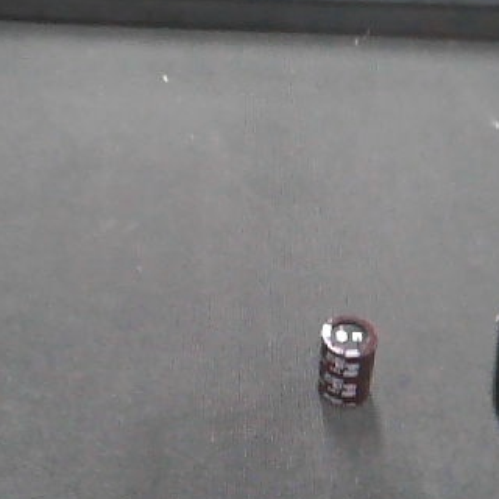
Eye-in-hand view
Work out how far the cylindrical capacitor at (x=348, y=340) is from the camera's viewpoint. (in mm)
~423 mm

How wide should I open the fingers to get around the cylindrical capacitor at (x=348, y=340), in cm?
~2.8 cm

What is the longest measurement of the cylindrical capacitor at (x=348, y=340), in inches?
~1.9 in

